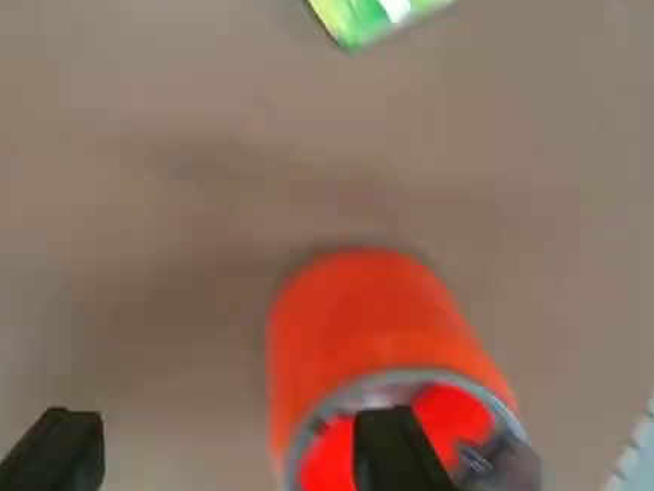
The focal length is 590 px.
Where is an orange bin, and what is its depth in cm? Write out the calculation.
Position in the image: (367, 328)
Endpoints: (273, 458), (459, 313)
Size in the image = √((459 − 273)² + (458 − 313)²) = 236 px
Actual size ≈ 18.0 cm
Depth = focal length × actual size ÷ size in the image = 590 × 18.0 ÷ 236 = 45.0 cm
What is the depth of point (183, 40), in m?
0.496
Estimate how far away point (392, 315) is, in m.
0.421
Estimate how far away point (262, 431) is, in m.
0.619
